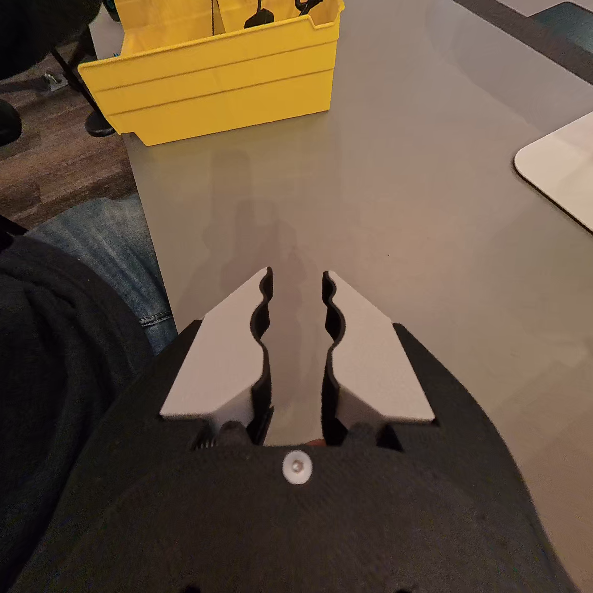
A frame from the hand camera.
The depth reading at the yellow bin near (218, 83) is 29.1 cm.
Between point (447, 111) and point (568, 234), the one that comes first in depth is point (568, 234).
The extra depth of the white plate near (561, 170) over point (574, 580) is 10.7 cm.
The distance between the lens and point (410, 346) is 8.4 cm.
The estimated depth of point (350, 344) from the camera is 8.4 cm.
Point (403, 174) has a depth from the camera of 29.3 cm.
